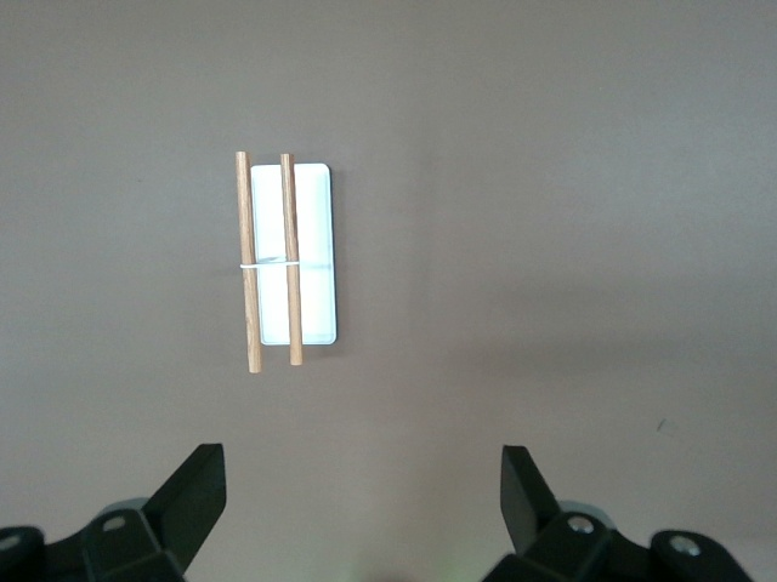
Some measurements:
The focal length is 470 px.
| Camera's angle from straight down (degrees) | 7 degrees |
